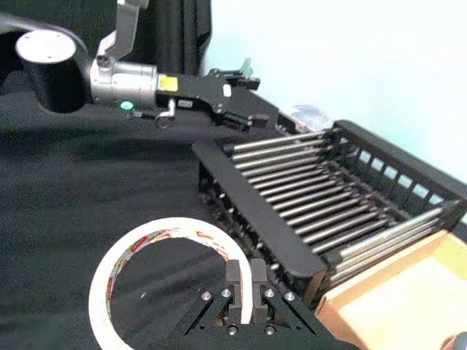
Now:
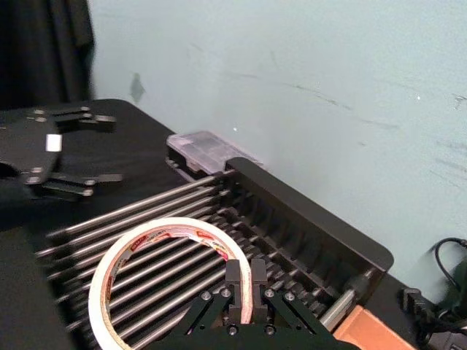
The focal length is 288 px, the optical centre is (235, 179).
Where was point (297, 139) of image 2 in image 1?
[396, 110]
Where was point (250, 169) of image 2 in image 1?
[355, 128]
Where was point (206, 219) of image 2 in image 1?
[313, 167]
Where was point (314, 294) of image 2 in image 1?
[402, 223]
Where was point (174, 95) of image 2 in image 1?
[282, 74]
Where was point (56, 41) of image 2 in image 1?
[183, 30]
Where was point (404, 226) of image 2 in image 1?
out of view
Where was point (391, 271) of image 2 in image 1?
out of view
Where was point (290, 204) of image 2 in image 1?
[390, 153]
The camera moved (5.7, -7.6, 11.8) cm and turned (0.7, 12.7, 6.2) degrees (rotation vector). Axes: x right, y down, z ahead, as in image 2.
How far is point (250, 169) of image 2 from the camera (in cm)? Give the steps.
In image 1: (355, 128)
Lens distortion: small
With the camera's turn undone = (355, 128) rotated by (-0.7, -12.7, -6.2) degrees = (280, 126)
Shift in y = 126 - 169 = -43 px
Pixels from centre = 126 - 179 = -53 px
Depth = (focal length * move down - pixels from centre * move ahead) / shift = (288 * (-7.6) - (-53) * 11.8) / (-43) = (-2188.8 - (-625.4)) / (-43) = -1563.4 / (-43) = 36.4 cm
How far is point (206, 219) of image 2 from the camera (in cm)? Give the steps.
In image 1: (313, 167)
Lens distortion: small
With the camera's turn undone = (313, 167) rotated by (-0.7, -12.7, -6.2) degrees = (246, 166)
Shift in y = 166 - 219 = -53 px
Pixels from centre = 166 - 179 = -13 px
Depth = (focal length * move down - pixels from centre * move ahead) / shift = (288 * (-7.6) - (-13) * 11.8) / (-53) = (-2188.8 - (-153.4)) / (-53) = -2035.4 / (-53) = 38.4 cm
